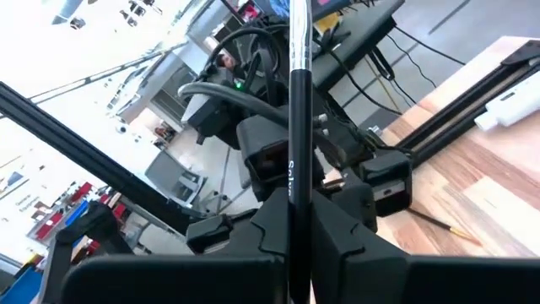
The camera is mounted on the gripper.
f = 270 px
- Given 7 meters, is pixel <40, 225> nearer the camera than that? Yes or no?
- yes
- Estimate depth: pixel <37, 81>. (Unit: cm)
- 325.5 centimeters
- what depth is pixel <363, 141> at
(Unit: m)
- 0.528 meters
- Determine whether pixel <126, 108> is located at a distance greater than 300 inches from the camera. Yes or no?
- no
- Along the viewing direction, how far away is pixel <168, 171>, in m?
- 3.157 meters
